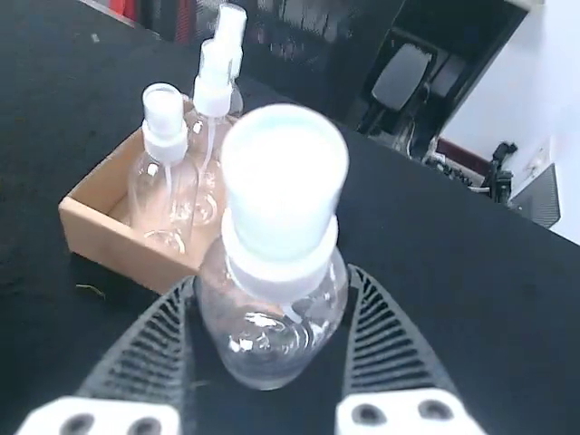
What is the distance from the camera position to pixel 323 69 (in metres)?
0.677

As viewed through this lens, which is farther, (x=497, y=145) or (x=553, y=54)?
(x=497, y=145)

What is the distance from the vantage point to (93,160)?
338mm

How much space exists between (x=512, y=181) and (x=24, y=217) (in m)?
1.423

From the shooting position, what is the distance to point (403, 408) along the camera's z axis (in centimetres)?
7.6

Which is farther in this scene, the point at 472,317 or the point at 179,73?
the point at 179,73

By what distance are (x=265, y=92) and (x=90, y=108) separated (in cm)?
17.9

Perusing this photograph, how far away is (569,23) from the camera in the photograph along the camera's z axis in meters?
1.171

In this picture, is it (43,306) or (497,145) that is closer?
(43,306)

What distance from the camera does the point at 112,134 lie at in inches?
14.20

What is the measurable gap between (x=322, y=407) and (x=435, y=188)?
256mm

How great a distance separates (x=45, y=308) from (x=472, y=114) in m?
1.562

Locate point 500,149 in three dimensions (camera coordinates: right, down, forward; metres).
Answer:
(0.750, -0.222, 1.437)

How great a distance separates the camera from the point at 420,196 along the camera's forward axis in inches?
16.17

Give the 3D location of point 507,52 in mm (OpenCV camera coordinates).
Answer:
(722, -523, 1343)

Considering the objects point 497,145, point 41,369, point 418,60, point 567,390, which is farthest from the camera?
point 497,145

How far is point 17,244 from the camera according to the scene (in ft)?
0.918

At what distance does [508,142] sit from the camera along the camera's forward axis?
56.75 inches

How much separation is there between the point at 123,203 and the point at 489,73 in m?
1.446

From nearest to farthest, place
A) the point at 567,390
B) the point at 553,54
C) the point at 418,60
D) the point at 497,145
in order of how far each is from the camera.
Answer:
the point at 567,390
the point at 418,60
the point at 553,54
the point at 497,145

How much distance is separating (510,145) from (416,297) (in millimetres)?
1315

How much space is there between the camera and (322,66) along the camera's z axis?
67.5 cm

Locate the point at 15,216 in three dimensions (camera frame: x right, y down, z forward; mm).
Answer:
(-190, 2, 292)
